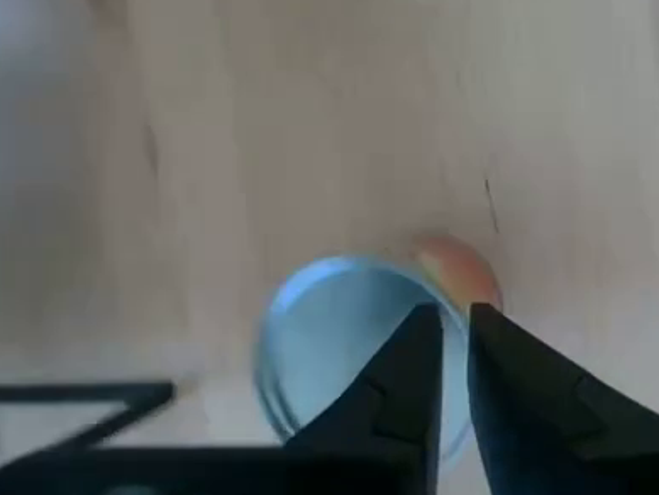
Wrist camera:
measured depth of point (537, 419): 0.064 meters
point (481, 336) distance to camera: 0.086 meters
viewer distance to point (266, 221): 0.270 meters
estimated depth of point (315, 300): 0.152 meters
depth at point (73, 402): 0.327 meters
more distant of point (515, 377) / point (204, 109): Point (204, 109)
